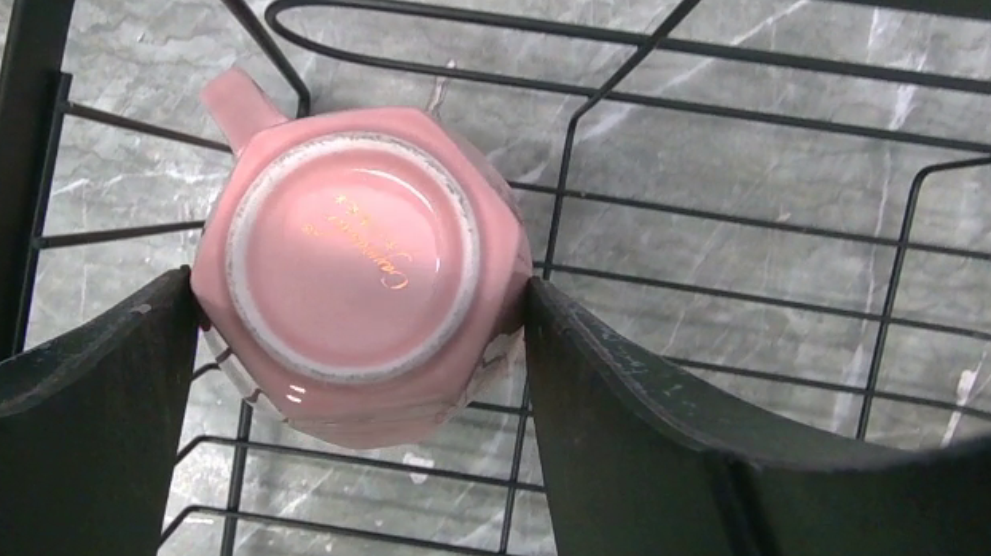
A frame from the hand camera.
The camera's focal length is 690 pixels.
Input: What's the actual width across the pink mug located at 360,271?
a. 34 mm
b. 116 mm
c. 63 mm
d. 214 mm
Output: c
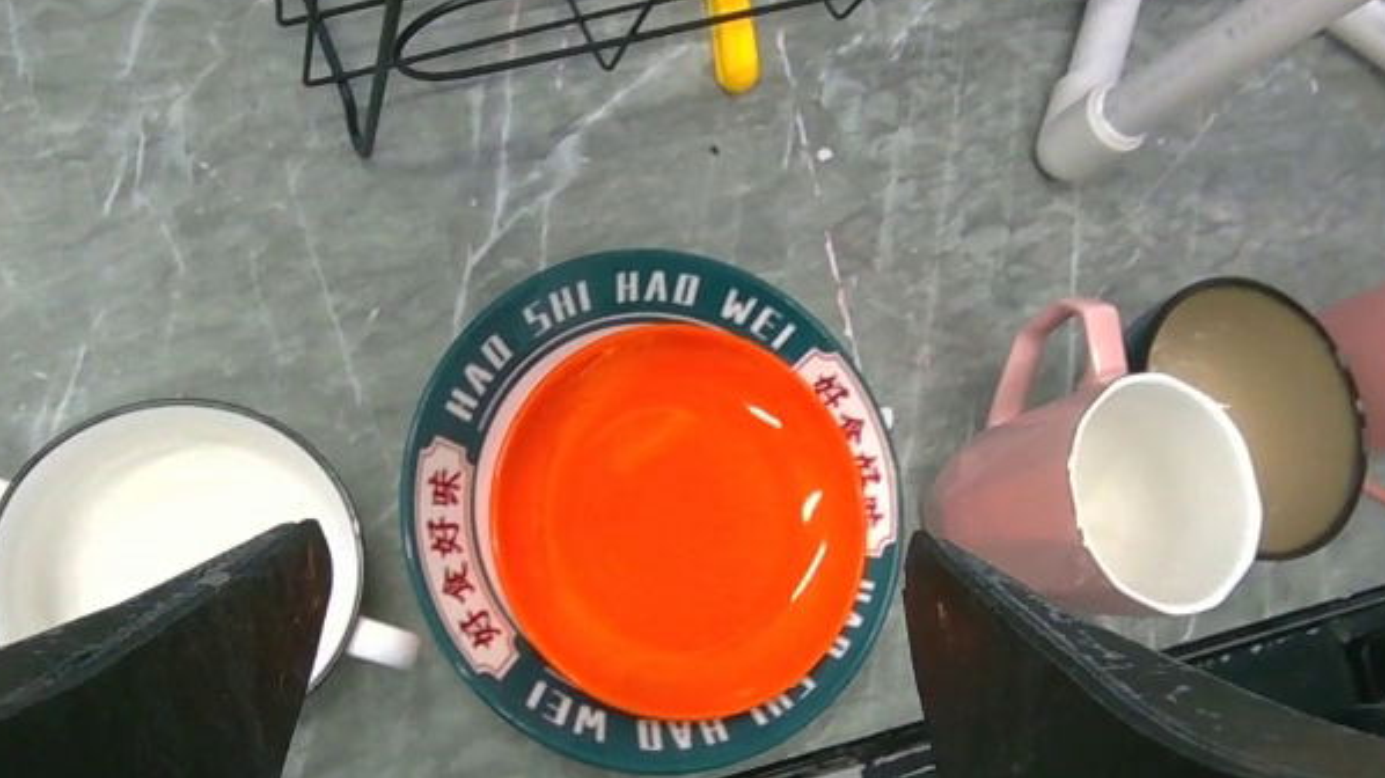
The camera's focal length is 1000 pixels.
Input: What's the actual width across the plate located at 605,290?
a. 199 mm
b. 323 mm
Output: a
